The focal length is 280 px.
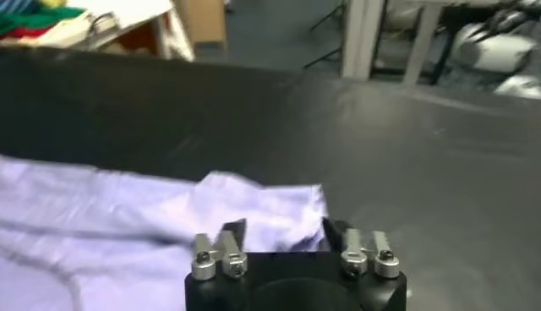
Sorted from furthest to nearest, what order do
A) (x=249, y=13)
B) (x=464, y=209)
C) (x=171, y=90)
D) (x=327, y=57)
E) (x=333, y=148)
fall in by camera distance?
(x=249, y=13)
(x=327, y=57)
(x=171, y=90)
(x=333, y=148)
(x=464, y=209)

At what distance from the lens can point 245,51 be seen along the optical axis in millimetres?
2688

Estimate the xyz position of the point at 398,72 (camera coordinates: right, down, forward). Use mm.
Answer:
(1008, -702, 2205)

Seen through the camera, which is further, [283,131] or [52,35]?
[52,35]

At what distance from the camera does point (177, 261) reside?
0.905 ft

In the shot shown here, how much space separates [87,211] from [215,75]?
1.187 feet

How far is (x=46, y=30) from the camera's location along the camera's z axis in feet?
2.55

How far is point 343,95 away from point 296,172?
0.710 ft

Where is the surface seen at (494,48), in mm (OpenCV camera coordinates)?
(1731, -871, 2147)

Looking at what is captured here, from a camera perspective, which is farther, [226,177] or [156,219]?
[226,177]

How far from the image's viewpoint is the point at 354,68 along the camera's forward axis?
1226 millimetres

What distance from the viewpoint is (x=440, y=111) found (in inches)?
18.32

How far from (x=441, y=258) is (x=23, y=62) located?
35.44 inches

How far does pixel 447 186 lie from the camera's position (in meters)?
0.35

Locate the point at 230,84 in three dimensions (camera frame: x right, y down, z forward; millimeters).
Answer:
(-82, -150, 547)

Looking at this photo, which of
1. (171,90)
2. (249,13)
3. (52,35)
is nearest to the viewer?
(171,90)

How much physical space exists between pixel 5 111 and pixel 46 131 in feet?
0.42

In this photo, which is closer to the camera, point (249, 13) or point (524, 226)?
point (524, 226)

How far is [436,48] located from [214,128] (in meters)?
2.95

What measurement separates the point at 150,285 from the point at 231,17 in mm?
3784

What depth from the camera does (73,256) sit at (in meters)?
0.28

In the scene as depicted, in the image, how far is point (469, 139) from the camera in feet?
1.35

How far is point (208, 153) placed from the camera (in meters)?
0.40
